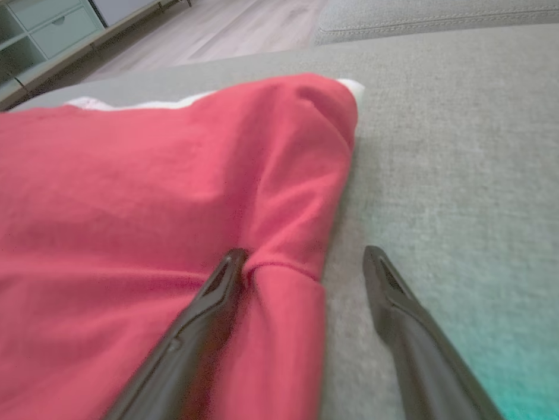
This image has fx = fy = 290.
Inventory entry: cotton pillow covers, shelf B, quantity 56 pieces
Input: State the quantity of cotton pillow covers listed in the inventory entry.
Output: The entry lists 56 pieces.
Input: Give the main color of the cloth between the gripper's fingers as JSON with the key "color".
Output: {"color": "red"}
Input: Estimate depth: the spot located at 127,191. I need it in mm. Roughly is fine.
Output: 101 mm.
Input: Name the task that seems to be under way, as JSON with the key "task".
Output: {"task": "gripping and handling a piece of fabric"}
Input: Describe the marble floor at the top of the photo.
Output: It looks like wood planks, not marble.
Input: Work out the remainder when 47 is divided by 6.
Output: The remainder is 5.
